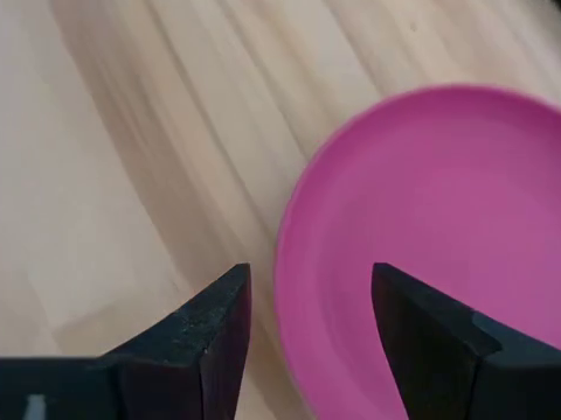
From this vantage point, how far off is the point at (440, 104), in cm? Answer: Roughly 19.6 centimeters.
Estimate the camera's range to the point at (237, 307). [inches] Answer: Roughly 3.3 inches.
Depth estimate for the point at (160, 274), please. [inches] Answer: Roughly 7.6 inches.
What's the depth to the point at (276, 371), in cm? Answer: Roughly 18.7 centimeters.
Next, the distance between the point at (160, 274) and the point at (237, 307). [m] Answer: Roughly 0.122 meters.
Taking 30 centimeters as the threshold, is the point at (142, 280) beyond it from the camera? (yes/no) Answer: No.
